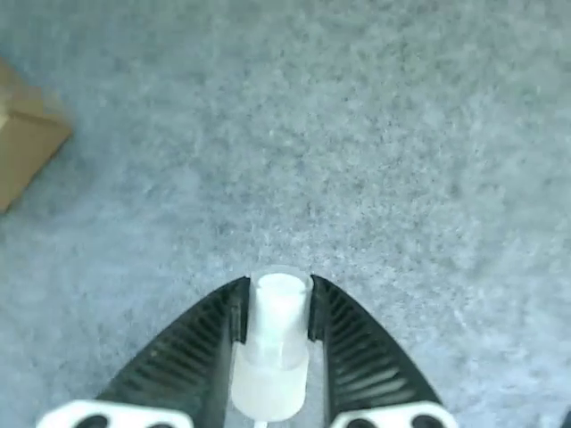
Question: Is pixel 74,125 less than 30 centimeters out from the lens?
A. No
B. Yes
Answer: B.

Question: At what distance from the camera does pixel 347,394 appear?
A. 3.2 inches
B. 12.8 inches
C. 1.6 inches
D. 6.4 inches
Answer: A.

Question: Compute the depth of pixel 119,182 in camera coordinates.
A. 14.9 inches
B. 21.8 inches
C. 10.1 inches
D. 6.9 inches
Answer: D.

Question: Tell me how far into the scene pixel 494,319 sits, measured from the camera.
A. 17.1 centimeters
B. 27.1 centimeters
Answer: A.

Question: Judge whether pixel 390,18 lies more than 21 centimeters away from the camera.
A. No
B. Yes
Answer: A.

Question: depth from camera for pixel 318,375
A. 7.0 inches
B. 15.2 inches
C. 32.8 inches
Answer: A.

